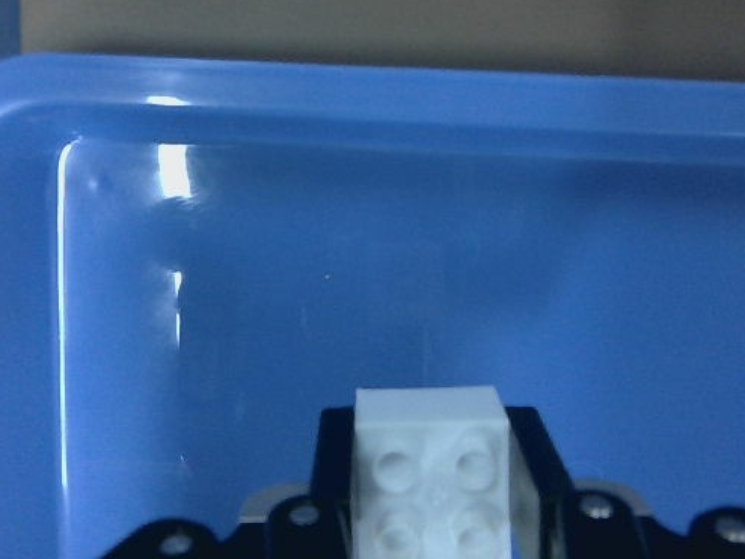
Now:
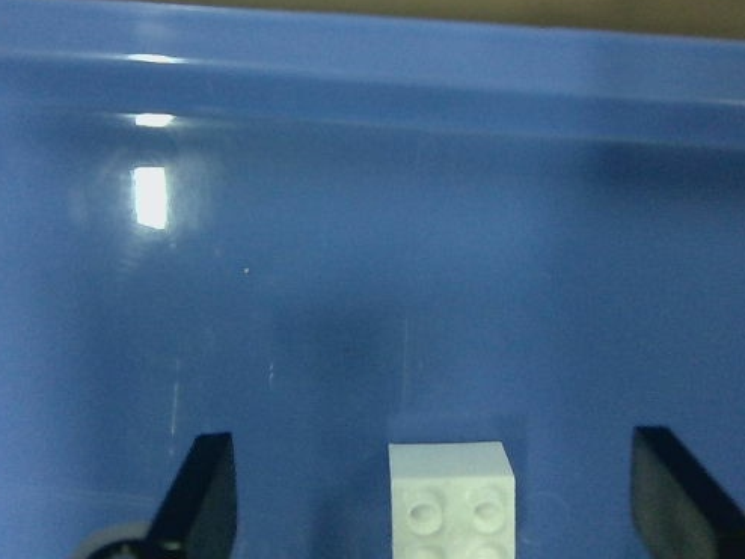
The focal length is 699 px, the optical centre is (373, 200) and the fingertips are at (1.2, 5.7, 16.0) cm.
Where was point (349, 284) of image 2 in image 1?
[387, 283]
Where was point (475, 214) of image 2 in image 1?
[500, 225]
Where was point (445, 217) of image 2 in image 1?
[473, 227]
